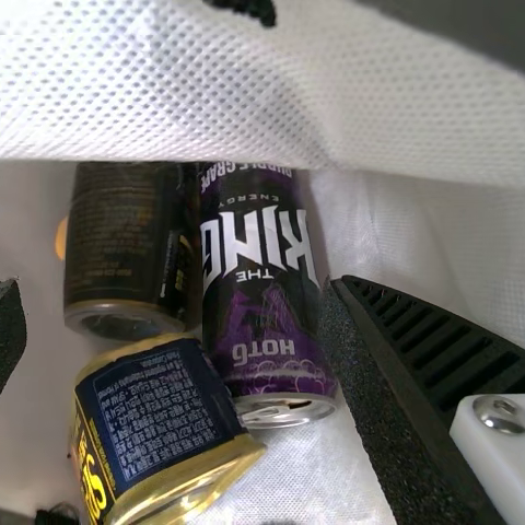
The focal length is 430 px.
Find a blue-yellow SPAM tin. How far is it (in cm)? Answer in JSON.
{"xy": [153, 421], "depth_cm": 15.0}
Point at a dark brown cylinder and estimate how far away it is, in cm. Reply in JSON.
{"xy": [119, 246], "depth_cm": 21.2}
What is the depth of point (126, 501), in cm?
14.1
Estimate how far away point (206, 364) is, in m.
0.168
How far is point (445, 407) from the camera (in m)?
0.070
